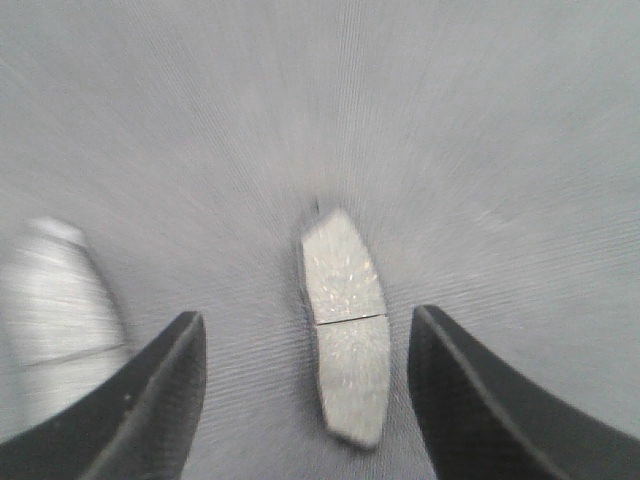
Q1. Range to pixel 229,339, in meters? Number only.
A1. 0.241

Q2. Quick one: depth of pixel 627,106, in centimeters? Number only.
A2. 28.4

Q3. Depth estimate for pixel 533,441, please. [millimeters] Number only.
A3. 67

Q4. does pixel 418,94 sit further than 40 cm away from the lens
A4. no

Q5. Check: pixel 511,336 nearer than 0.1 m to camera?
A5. no

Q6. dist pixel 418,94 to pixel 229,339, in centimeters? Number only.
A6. 16.3

